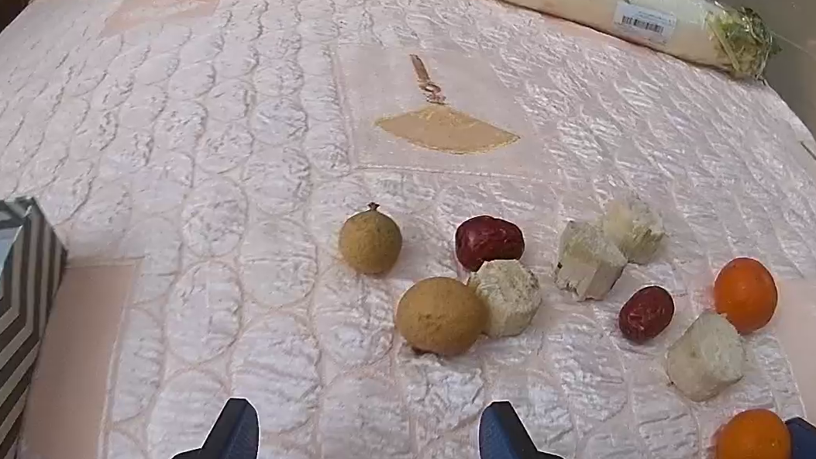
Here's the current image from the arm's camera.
What depth would a depth sensor at the camera report for the orange at (753, 440), in meters?

approximately 0.125 meters

How broad is the tan round fruit at (439, 314), in meters?

approximately 0.028 meters

distance from camera to the tan round fruit at (439, 314), in meters?

approximately 0.150 meters

